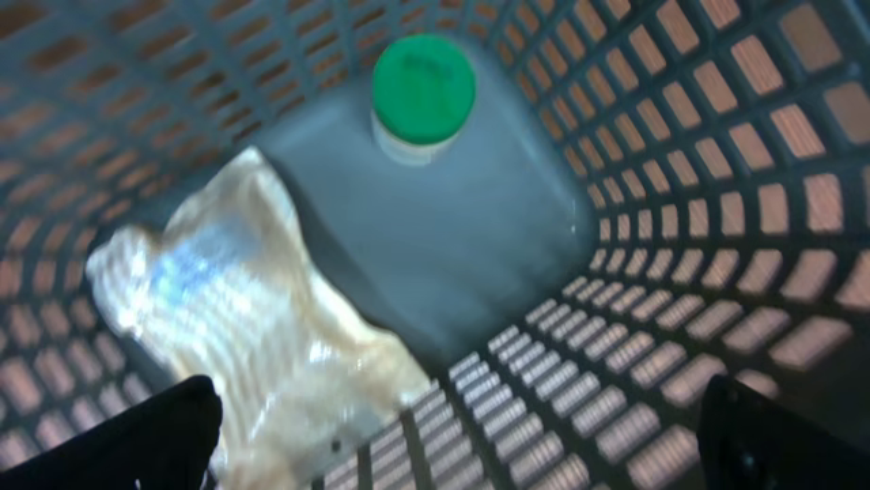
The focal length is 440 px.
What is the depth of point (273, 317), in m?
0.315
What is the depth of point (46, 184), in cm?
24.1
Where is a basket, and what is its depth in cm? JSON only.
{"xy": [620, 256], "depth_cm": 32.4}
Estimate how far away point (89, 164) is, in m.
0.248
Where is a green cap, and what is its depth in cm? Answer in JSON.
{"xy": [424, 75], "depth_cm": 27.6}
